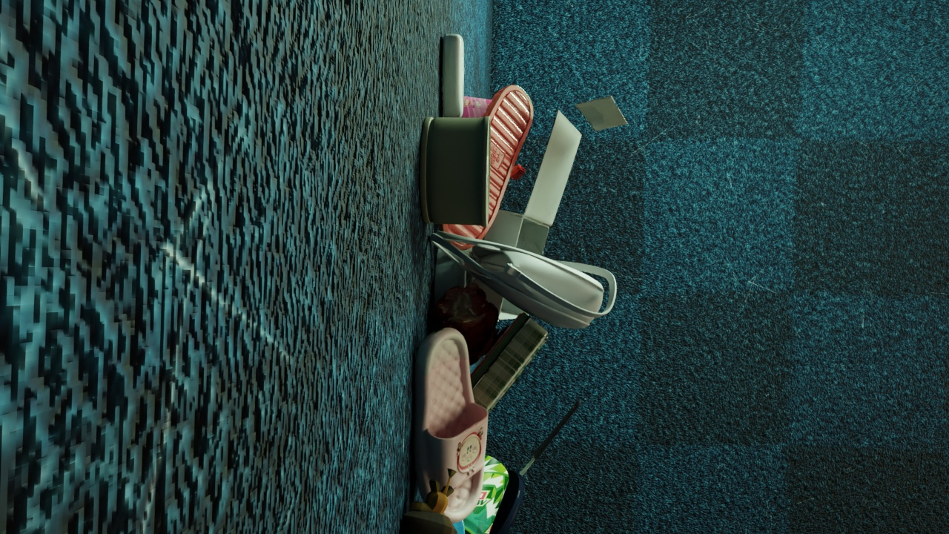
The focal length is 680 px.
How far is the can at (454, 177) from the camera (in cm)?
79.5
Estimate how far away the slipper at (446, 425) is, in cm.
77.3
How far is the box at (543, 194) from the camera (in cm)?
105.3
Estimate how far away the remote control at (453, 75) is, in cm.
94.8
